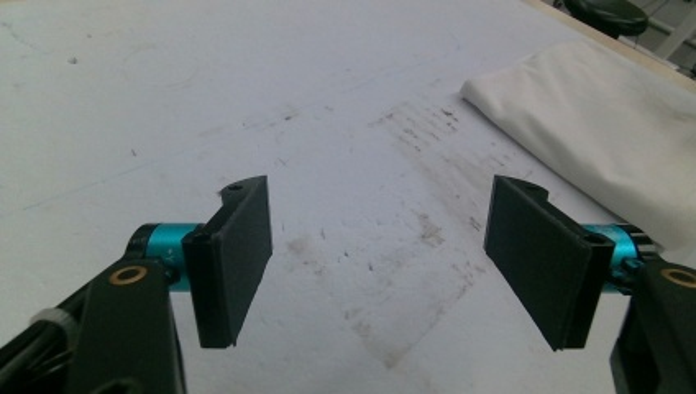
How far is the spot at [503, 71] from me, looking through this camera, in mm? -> Maybe 302 millimetres.
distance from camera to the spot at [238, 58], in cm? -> It's about 28 centimetres away.
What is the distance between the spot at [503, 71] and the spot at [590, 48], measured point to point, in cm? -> Best guess: 11 centimetres.
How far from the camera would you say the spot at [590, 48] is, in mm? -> 339 millimetres.
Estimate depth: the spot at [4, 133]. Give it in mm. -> Roughly 191 millimetres.
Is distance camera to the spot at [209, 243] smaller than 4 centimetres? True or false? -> False.
